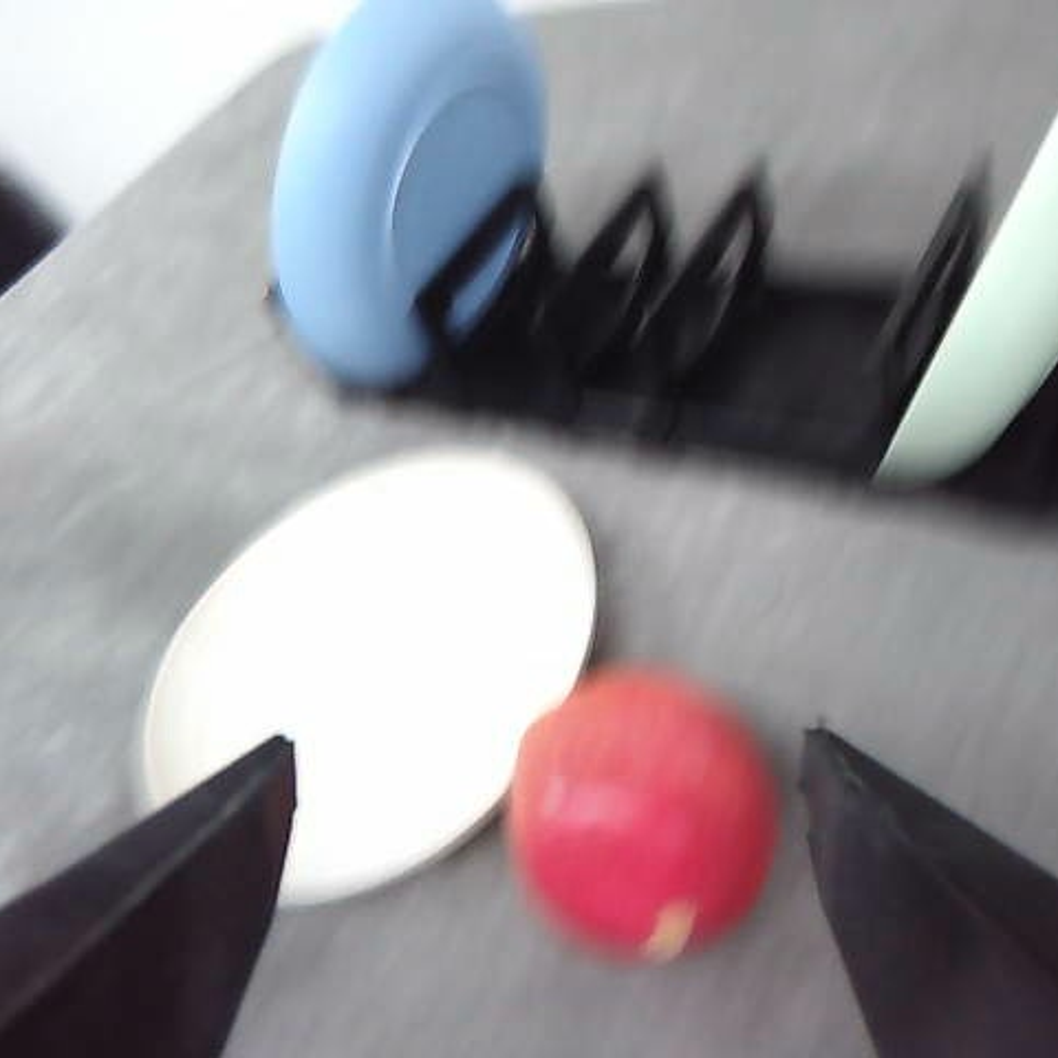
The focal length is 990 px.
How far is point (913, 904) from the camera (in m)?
0.094
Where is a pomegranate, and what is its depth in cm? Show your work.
Position in the image: (642, 810)
Edge pixels: (544, 717), (743, 916)
Size in the image = sqrt((743 - 544)**2 + (916 - 717)**2) = 281 px
Real size ~ 7.7 cm
Distance = focal length * real size / size in the image = 990 * 7.7 / 281 = 27.1 cm
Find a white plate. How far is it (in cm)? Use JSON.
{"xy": [375, 653], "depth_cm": 42.6}
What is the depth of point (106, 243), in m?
0.824
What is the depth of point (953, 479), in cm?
34.7
